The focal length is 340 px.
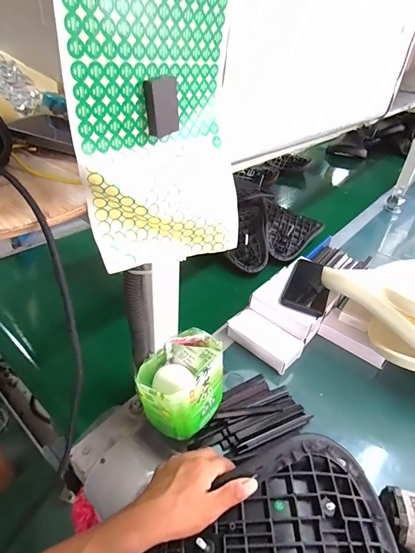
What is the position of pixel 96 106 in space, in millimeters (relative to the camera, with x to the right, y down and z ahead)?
(-75, -115, 228)

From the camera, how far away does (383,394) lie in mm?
626

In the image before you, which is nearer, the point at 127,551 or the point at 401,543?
the point at 127,551

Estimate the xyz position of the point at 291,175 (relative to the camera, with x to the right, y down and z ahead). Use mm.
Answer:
(371, -446, 1476)

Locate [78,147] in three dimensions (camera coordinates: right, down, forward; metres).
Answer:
(-0.088, -0.088, 0.230)

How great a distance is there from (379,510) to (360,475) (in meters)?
0.036

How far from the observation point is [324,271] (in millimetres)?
603

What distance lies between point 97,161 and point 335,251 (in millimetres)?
700

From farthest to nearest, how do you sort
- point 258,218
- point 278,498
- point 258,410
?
1. point 258,218
2. point 258,410
3. point 278,498

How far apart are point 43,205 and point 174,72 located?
0.145m

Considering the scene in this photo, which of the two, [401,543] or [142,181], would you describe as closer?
[142,181]

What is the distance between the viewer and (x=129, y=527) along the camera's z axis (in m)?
0.301

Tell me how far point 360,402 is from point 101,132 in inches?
25.54

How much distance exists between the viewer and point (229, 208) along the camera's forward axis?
335 millimetres

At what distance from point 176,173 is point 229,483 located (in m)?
0.316

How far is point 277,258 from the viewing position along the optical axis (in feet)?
2.737

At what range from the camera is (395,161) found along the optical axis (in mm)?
2228

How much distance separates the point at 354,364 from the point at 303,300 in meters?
0.389

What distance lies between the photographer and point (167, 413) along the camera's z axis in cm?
39.3

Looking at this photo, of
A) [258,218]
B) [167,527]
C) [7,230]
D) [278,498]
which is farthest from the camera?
[258,218]

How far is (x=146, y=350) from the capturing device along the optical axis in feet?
1.371

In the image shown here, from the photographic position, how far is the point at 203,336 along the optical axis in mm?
442

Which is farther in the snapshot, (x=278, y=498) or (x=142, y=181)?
(x=278, y=498)
